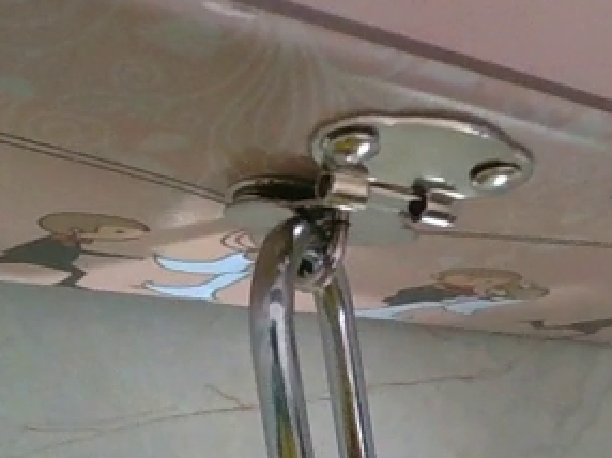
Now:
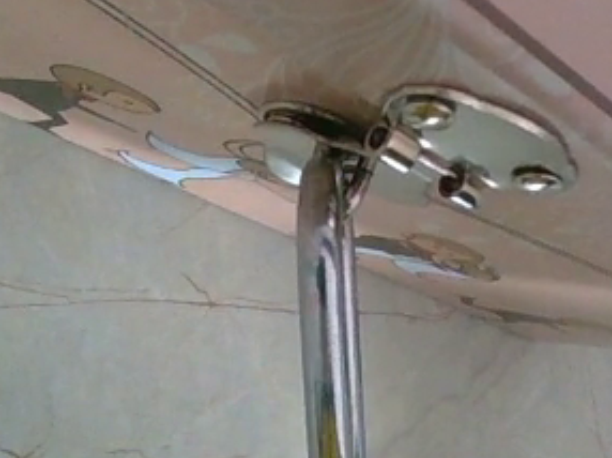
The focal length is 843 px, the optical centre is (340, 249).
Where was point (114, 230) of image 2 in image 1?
[130, 359]
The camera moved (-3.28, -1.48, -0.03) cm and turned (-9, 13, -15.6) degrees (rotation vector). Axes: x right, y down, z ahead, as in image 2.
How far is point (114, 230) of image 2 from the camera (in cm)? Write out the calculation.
Match in image 1: (130, 359)
Lens distortion: small
Without the rotation = (130, 359) rotated by (9, -13, 15.6) degrees = (-92, 138)
Parallax in x = -92 - 114 = -206 px
Pixels from centre = -92 - 340 = -432 px
Depth = (focal length * move right - pixels from centre * move ahead) / parallax = (843 * (-3.28) - (-432) * (-0.03)) / (-206) = (-2765.04 - 12.96) / (-206) = -2778 / (-206) = 13.5 cm
